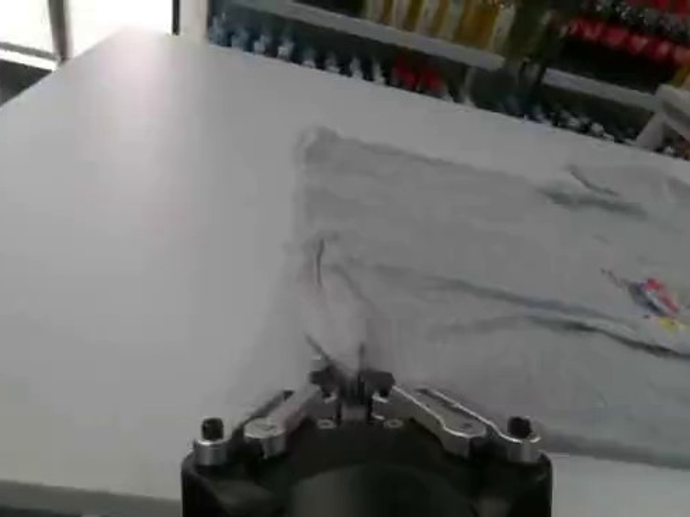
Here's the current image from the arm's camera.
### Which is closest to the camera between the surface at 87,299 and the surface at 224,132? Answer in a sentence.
The surface at 87,299 is closer to the camera.

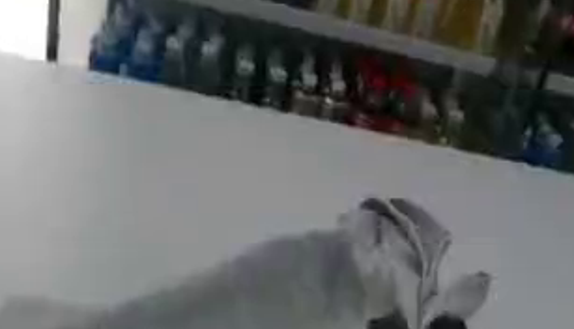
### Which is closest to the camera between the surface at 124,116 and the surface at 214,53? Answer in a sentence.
The surface at 124,116 is closer to the camera.

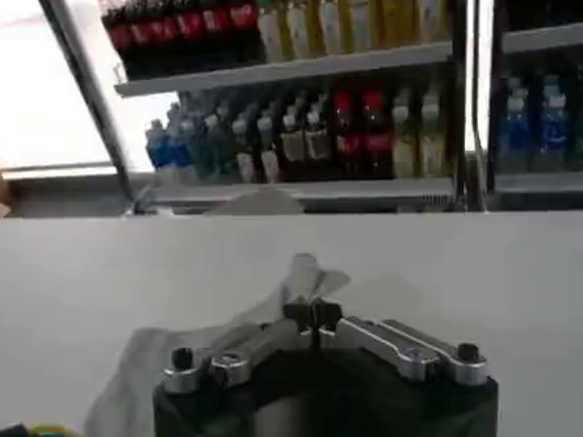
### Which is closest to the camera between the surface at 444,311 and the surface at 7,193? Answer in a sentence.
The surface at 444,311 is closer to the camera.

